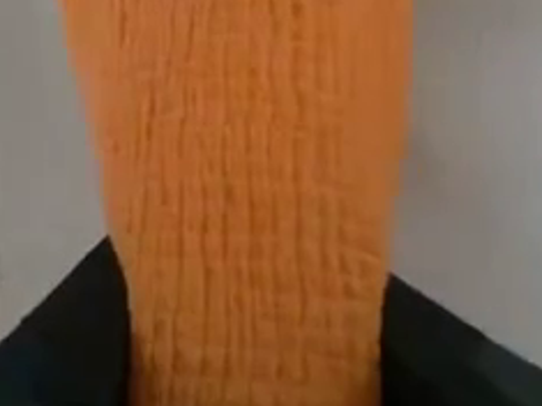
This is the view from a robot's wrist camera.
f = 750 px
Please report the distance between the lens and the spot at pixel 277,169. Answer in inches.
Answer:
That's 3.1 in.
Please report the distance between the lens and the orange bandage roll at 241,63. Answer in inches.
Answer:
That's 3.1 in.
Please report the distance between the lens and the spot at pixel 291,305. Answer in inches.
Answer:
That's 3.0 in.
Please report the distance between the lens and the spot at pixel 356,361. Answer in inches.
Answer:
That's 3.0 in.
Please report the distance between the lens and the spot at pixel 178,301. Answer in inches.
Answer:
That's 3.0 in.
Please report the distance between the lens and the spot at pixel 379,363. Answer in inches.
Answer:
That's 3.1 in.
